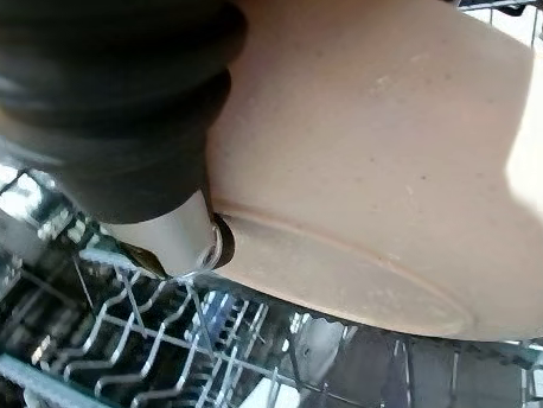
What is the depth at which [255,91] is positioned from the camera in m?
0.109

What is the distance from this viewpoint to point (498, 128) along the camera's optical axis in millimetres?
85

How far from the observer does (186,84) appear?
0.069m

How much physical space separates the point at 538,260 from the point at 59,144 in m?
0.115

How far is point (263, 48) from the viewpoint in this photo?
103mm

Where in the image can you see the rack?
[167,365]

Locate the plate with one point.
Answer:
(428, 205)

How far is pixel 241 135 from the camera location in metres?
0.121

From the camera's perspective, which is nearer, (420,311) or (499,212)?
(499,212)

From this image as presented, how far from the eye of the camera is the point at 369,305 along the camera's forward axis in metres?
0.163

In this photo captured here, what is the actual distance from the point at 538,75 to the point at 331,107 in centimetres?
4.7

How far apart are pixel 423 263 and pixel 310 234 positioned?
38 millimetres

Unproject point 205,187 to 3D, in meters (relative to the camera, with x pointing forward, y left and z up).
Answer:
(0.108, 0.019, 0.005)

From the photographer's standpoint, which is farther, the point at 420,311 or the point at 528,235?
the point at 420,311

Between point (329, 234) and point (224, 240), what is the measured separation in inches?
1.37

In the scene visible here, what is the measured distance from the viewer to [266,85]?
109 millimetres

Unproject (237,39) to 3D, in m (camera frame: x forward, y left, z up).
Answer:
(0.072, 0.006, 0.031)

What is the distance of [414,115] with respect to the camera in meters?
0.091

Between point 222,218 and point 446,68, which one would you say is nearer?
point 446,68
